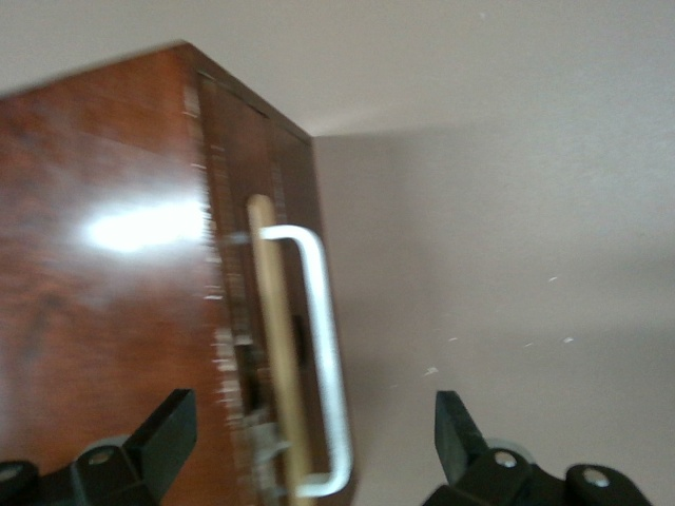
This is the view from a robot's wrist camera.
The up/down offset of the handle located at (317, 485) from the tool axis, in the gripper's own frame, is 7.7 centimetres down.
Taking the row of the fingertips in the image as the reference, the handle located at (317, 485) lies below it.
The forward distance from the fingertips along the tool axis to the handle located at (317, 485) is 6.7 centimetres.
